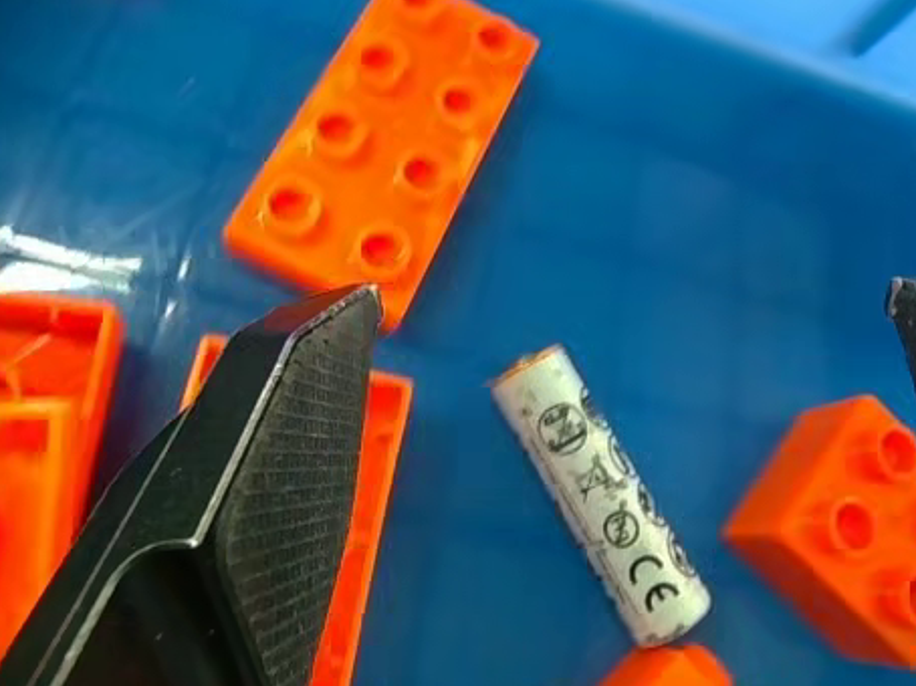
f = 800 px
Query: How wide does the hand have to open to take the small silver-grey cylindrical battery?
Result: 1.3 centimetres
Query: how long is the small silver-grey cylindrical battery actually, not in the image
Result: 4.7 centimetres
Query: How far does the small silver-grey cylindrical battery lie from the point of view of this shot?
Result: 12.1 centimetres
